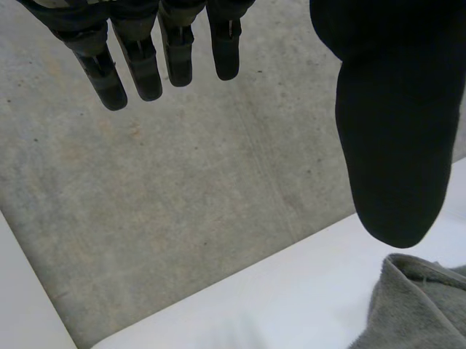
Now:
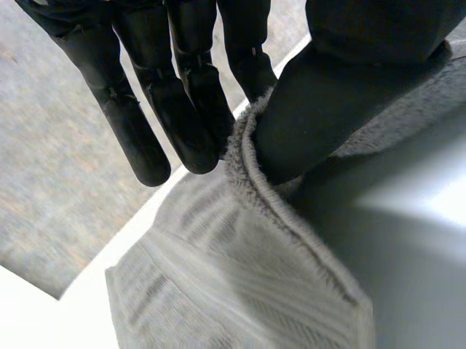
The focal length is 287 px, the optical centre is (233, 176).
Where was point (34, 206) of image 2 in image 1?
[100, 263]
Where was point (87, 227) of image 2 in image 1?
[133, 297]
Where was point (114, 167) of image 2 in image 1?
[178, 254]
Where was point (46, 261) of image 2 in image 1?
[87, 313]
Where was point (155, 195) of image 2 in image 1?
[201, 292]
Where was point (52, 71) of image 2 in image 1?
[165, 160]
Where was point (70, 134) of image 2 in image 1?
[156, 214]
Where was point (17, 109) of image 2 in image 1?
[126, 182]
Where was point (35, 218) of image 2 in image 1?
[96, 273]
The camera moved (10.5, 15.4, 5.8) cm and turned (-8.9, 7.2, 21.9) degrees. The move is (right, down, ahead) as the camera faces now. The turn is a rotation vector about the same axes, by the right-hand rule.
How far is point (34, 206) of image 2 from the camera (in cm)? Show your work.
Match in image 1: (100, 263)
Lens distortion: small
Without the rotation = (100, 263) rotated by (8.9, -7.2, -21.9) degrees = (97, 271)
Disparity in y = 271 − 206 = 65 px
Pixels from centre = 271 − 176 = 95 px
Depth = (focal length × move down − pixels from centre × move ahead) / disparity = (287 × 15.4 − 95 × 5.8) / 65 = (4419.8 − 551) / 65 = 3868.8 / 65 = 59.5 cm
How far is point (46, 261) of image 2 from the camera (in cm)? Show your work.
Match in image 1: (87, 313)
Lens distortion: small
Without the rotation = (87, 313) rotated by (8.9, -7.2, -21.9) degrees = (107, 318)
Disparity in x = 107 − 46 = 61 px
Pixels from centre = 107 − 233 = -126 px
Depth = (focal length × move right − pixels from centre × move ahead) / disparity = (287 × 10.5 − (-126) × 5.8) / 61 = (3013.5 − (-730.8)) / 61 = 3744.3 / 61 = 61.4 cm
